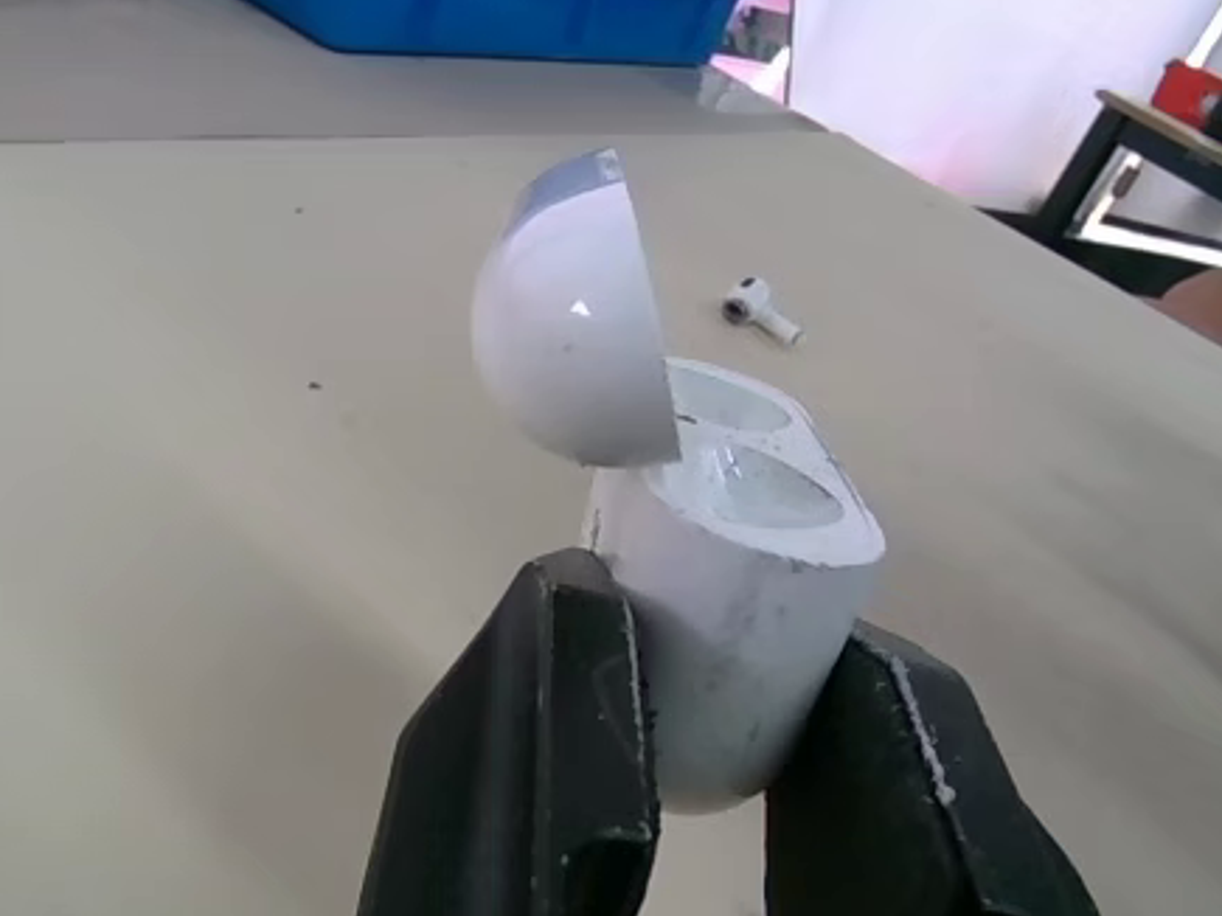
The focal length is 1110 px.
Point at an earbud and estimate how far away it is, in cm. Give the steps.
Position in the image: (751, 302)
Endpoints: (733, 288), (791, 346)
Apparent span = √((791 - 733)² + (346 - 288)²) = 82 px
Physical span ≈ 2.7 cm
Distance from the camera = focal length × physical span / apparent span = 1110 × 2.7 / 82 = 36.5 cm
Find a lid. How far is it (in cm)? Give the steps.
Position in the image: (568, 347)
Endpoints: (474, 339), (653, 303)
Apparent span = √((653 - 474)² + (339 - 303)²) = 183 px
Physical span ≈ 1.3 cm
Distance from the camera = focal length × physical span / apparent span = 1110 × 1.3 / 183 = 7.9 cm
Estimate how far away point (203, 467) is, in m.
0.206
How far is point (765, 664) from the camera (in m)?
0.078
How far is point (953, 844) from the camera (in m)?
0.065
